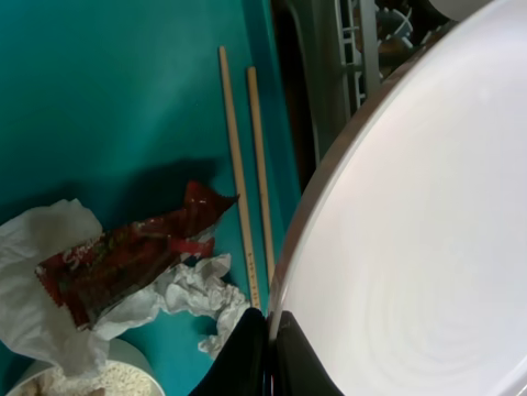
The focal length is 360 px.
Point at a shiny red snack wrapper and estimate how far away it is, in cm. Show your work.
Pixel: (105, 268)
Edge pixels: (55, 301), (228, 197)
Apparent span = √((228 − 55)² + (301 − 197)²) = 202 px
Physical span ≈ 12.9 cm
Depth = focal length × physical span ÷ apparent span = 360 × 12.9 ÷ 202 = 23.0 cm
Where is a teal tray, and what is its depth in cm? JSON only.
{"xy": [71, 99], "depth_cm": 23.8}
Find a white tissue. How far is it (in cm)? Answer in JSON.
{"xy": [32, 325], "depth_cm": 22.5}
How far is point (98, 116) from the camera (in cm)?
24.6
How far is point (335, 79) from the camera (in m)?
0.24
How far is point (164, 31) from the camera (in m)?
0.25
